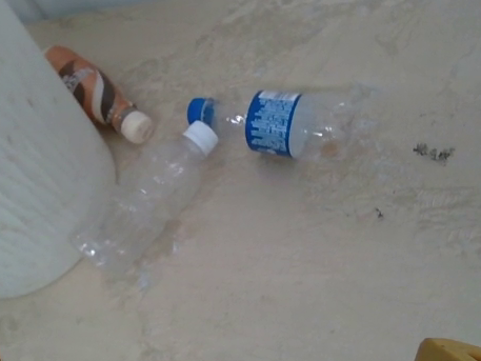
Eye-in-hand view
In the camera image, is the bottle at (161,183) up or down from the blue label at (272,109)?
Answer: down
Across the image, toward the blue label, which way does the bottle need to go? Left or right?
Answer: right
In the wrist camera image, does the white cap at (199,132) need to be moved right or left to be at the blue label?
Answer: right
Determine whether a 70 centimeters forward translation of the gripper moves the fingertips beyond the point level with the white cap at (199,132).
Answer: yes
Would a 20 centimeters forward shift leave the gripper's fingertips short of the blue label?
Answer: yes
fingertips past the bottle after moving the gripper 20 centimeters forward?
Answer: no
